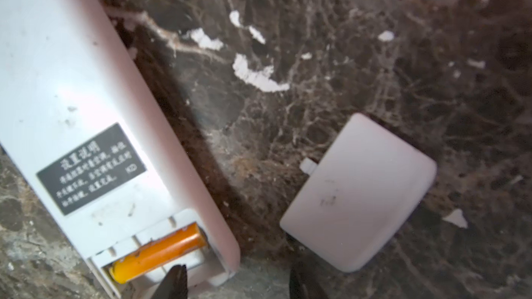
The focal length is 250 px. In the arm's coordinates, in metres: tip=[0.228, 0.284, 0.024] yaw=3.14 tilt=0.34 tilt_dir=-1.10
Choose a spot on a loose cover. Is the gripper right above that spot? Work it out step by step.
Loose cover: pixel (358, 192)
Spot straight below the gripper: (233, 279)
Offset right in the picture ≈ 0.043 m
Offset up in the picture ≈ 0.031 m
Picture right, in the arm's axes = (cos(yaw), sin(yaw)) = (cos(3.14), sin(3.14)) = (-1.000, 0.002)
Picture up, in the arm's axes = (-sin(yaw), cos(yaw)) = (-0.002, -1.000)
Move = offset right * picture right + offset up * picture up = 0.043 * (-1.000, 0.002) + 0.031 * (-0.002, -1.000) = (-0.043, -0.031) m
Goal = tip + move = (0.228, 0.284) + (-0.043, -0.031) = (0.185, 0.253) m
Distance to move = sqrt((-0.043)^2 + (-0.031)^2) = 0.053 m
Lined up (within 0.02 m)? 0.053 >= 0.02, so no
